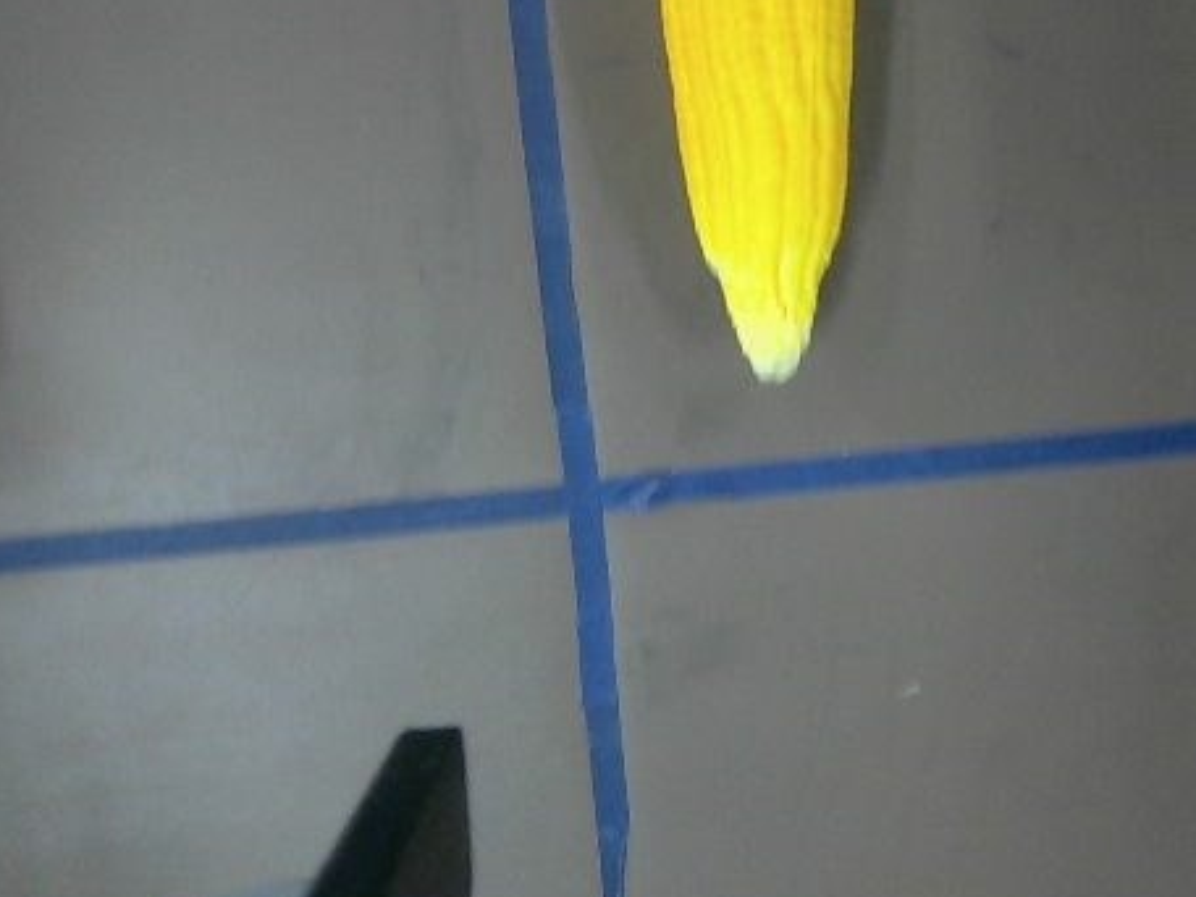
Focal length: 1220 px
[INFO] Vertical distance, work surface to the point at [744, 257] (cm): 3
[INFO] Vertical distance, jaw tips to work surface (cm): 19
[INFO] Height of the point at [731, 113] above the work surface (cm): 3
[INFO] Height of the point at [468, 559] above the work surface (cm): 0
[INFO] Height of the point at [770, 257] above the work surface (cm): 3
